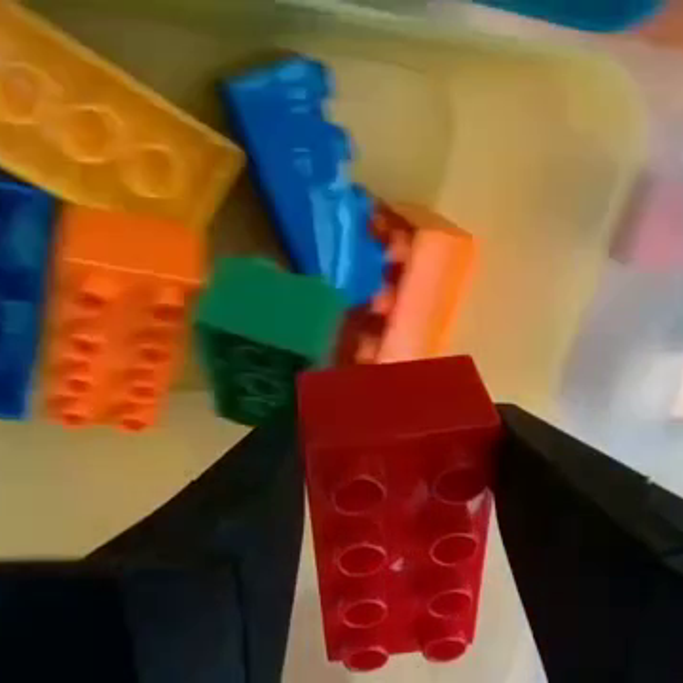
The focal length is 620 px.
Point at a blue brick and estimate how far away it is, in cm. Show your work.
Position in the image: (300, 148)
Edges: (266, 201), (347, 173)
Apparent span = sqrt((347 - 266)^2 + (201 - 173)^2) = 86 px
True span ≈ 2.0 cm
Depth = focal length * true span / apparent span = 620 * 2.0 / 86 = 14.4 cm
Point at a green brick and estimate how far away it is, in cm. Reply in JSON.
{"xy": [270, 312], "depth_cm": 13.6}
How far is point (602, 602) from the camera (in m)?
0.07
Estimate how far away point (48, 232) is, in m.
0.14
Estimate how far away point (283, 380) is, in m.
0.14
